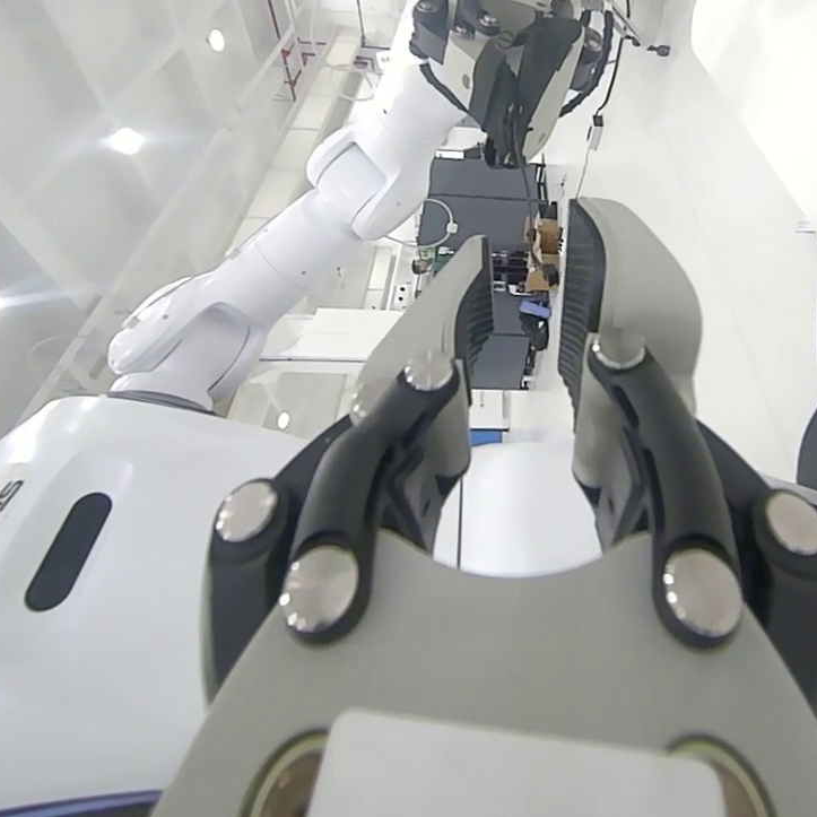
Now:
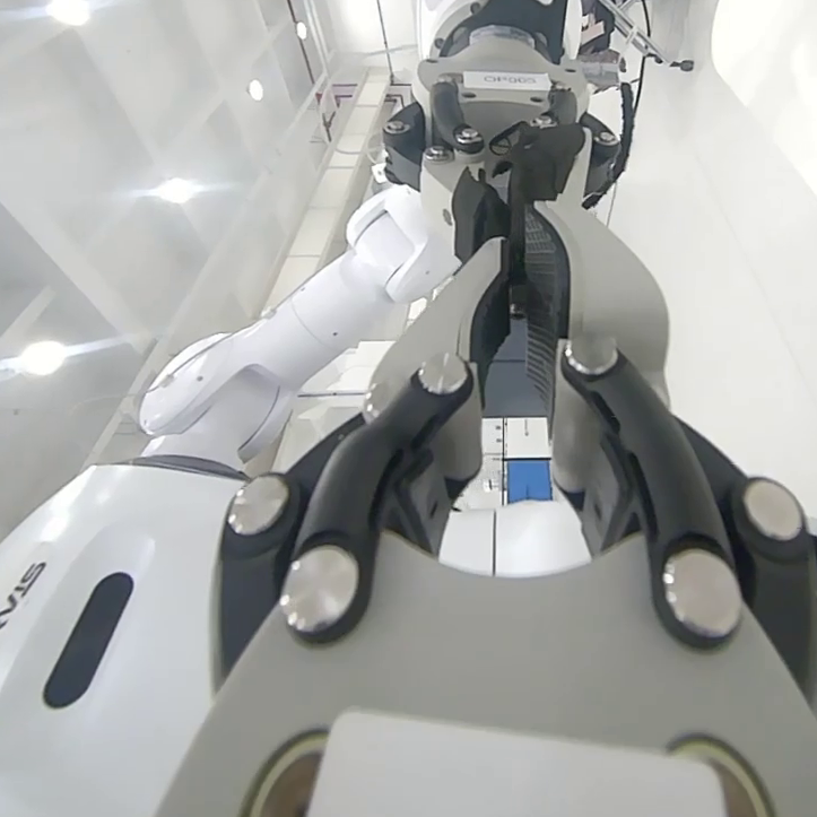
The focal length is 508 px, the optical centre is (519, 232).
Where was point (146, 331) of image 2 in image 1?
[89, 286]
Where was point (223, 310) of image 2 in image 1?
[174, 268]
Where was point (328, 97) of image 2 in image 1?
[294, 54]
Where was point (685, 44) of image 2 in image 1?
[663, 29]
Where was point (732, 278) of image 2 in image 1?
[691, 260]
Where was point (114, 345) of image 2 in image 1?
[54, 298]
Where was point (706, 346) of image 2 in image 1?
hidden
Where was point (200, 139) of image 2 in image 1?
[154, 88]
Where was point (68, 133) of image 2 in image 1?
[6, 70]
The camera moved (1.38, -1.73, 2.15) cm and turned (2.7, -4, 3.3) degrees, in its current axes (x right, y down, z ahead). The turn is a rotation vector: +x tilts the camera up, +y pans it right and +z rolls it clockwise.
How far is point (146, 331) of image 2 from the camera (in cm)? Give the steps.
Same point in image 1: (89, 286)
Lens distortion: small
Without the rotation = (89, 286) rotated by (-2.7, 4, -3.3) degrees = (148, 329)
Disparity in x = 148 − 146 = 2 px, too small to triangulate
Depth by eye ≈ 500.9 cm
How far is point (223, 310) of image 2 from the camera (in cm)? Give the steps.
Same point in image 1: (174, 268)
Lens distortion: small
Without the rotation = (174, 268) rotated by (-2.7, 4, -3.3) degrees = (225, 308)
Disparity in x = 225 − 223 = 2 px, too small to triangulate
Depth by eye ≈ 576.2 cm
